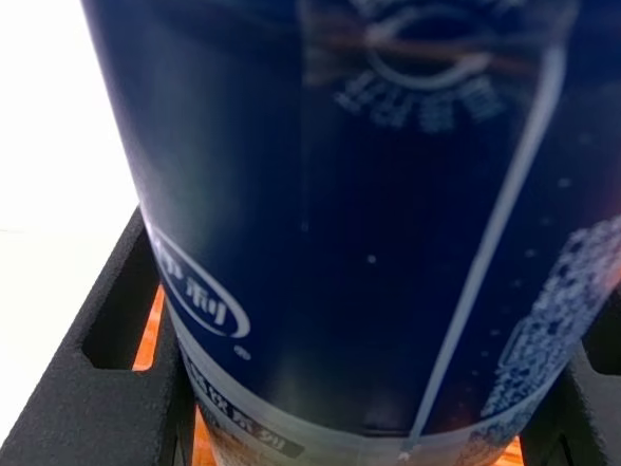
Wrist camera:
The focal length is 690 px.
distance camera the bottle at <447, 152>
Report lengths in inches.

1.8 inches

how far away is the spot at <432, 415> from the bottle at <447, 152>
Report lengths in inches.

1.3 inches

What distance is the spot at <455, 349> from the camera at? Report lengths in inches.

2.4 inches

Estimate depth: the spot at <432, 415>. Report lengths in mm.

70 millimeters

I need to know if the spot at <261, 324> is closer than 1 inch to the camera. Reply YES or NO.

NO

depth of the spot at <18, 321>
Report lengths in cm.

37.5 centimeters

